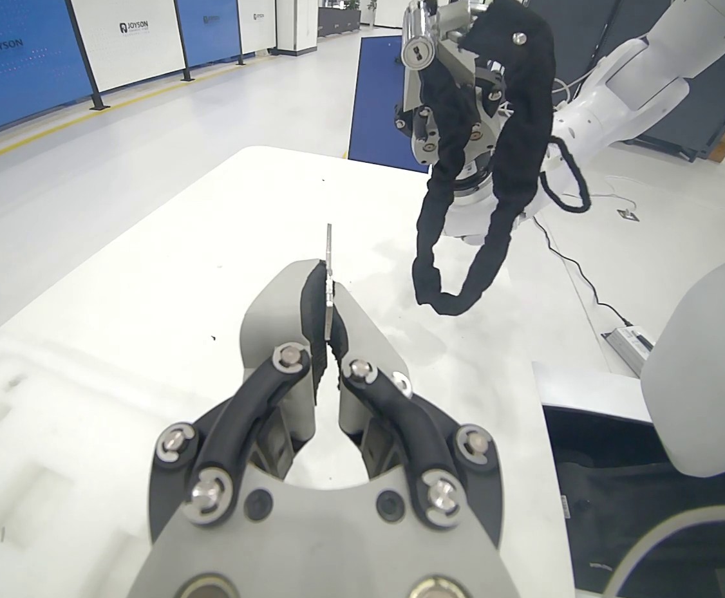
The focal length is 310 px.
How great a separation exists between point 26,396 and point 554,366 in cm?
88.7

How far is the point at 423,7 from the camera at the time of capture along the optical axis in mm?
177

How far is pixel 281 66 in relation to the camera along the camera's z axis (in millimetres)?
4293

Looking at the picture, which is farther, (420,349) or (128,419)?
(420,349)

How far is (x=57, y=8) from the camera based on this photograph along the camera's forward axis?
1792 mm

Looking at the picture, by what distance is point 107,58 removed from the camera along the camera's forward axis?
7.707 feet

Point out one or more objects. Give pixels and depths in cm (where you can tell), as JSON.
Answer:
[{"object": "chain lock", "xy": [514, 71]}, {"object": "stiff metal cylinder", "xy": [419, 33], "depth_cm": 16.8}, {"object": "key", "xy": [328, 278]}]

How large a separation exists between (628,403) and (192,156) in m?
2.499

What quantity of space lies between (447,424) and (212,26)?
5.175 meters

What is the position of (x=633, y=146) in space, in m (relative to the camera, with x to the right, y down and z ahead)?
(3.084, -1.724, 3.546)

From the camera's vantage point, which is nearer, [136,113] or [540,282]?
[540,282]

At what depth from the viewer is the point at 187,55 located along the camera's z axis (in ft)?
10.553

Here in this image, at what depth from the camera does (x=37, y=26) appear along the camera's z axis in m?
1.705

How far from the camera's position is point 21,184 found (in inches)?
58.25

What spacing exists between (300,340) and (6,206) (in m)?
2.312

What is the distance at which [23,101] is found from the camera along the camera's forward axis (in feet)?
5.955

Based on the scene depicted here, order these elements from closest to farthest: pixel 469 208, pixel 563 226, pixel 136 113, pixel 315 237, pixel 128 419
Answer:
pixel 128 419 < pixel 469 208 < pixel 315 237 < pixel 563 226 < pixel 136 113

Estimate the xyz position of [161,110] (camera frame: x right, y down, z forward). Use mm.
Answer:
(-1868, -1772, 2572)
